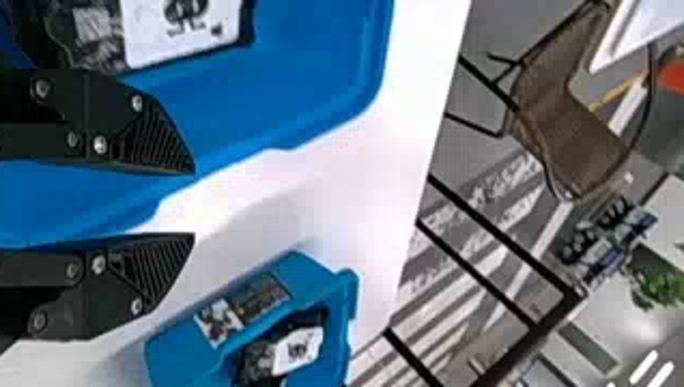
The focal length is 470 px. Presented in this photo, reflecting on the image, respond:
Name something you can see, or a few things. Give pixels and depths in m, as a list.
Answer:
- labelled black packet (183, 5): 0.233 m

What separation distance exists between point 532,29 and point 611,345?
30.175 feet

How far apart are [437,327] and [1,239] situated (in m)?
5.155

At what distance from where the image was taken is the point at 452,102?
7.318ft

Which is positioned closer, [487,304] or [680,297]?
[487,304]

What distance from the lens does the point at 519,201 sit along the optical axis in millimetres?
4021

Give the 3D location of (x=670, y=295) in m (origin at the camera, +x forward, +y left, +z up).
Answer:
(8.504, -6.058, -1.895)

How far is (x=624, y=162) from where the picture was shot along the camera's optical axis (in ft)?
5.636

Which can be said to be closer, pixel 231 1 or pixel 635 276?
pixel 231 1

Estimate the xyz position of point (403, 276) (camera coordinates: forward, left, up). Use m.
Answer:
(3.263, -0.429, -0.585)

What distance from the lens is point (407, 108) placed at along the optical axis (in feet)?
1.620

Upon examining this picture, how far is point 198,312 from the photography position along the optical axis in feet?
1.511

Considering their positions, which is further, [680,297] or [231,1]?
[680,297]

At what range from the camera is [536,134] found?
140.5cm

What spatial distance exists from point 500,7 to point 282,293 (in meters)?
1.851

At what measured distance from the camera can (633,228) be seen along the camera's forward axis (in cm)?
809.1

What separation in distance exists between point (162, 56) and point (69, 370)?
1.016 feet

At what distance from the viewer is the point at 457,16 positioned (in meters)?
0.450
